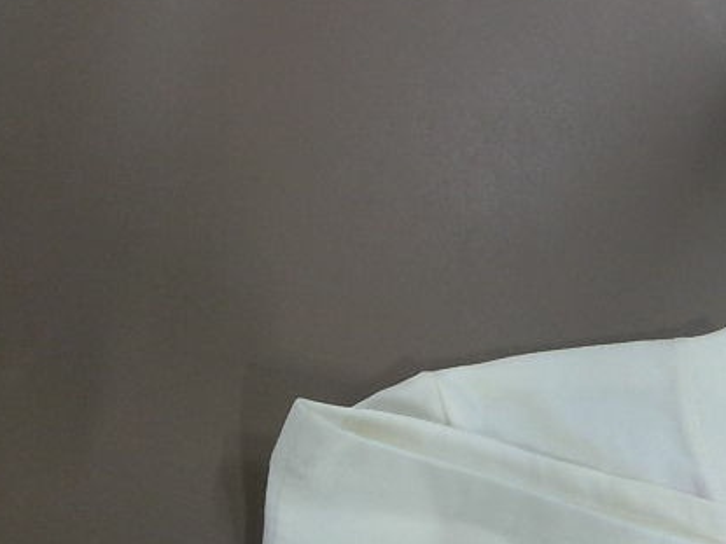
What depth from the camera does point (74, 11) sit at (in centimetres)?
27.0

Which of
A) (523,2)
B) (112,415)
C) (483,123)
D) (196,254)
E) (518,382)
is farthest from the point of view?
(523,2)

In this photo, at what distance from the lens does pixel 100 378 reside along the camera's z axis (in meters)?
0.240

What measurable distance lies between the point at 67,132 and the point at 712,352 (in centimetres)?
25.1

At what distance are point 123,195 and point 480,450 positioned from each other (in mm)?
143

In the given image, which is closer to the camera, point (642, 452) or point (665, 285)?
point (642, 452)

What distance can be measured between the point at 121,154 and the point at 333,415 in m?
0.108

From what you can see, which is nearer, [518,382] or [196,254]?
[196,254]

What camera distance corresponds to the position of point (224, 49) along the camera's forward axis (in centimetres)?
28.6

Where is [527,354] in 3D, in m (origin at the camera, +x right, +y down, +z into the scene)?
(0.059, 0.029, 0.291)

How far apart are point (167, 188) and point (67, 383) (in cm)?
6.9

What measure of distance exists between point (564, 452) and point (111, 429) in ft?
0.493

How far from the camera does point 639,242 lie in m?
0.325

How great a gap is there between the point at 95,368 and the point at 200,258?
0.047m

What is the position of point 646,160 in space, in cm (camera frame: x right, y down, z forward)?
(11.9, -4.7, 33.9)

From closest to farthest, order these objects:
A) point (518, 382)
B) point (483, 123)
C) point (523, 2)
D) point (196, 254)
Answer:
1. point (196, 254)
2. point (518, 382)
3. point (483, 123)
4. point (523, 2)

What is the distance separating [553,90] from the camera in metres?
0.333

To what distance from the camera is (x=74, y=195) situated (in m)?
0.253

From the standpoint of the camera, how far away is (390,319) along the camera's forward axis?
0.277m

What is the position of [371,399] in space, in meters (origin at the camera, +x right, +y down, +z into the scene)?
(0.003, 0.041, 0.266)

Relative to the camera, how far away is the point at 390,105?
30.3 cm

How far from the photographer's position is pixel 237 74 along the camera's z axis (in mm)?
284

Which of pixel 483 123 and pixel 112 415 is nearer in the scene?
pixel 112 415
